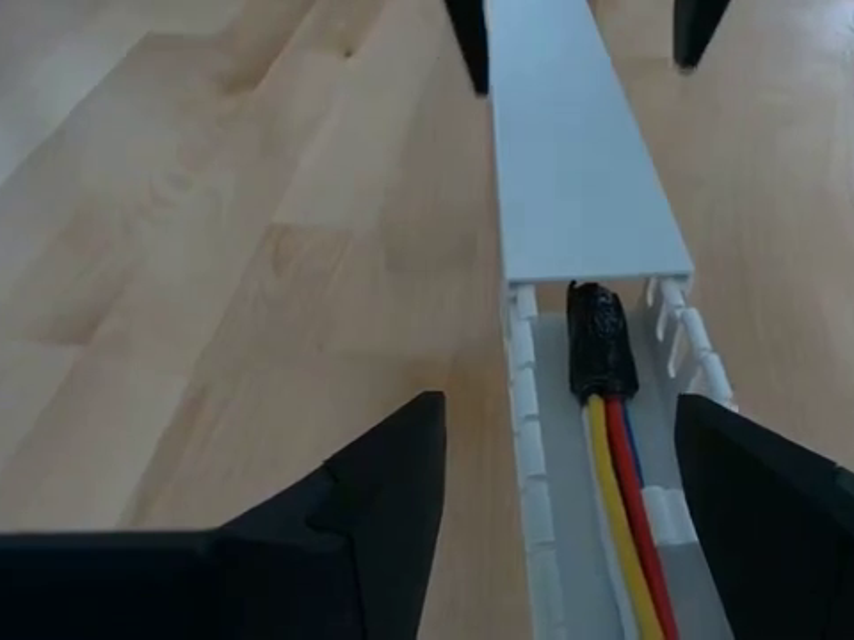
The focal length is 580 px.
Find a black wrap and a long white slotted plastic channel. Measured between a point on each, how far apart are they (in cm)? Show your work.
Black wrap: pixel (600, 361), depth: about 16.6 cm
Long white slotted plastic channel: pixel (676, 335), depth: about 15.3 cm
Gap across the image: about 2.0 cm
Depth gap = 16.6 - 15.3 = 1.3 cm
Total distance = sqrt(gap across the image^2 + depth gap^2) = sqrt(2.0^2 + 1.3^2) = 2.4 cm
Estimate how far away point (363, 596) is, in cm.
6.4
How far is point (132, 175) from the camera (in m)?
0.258
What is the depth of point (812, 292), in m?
0.213
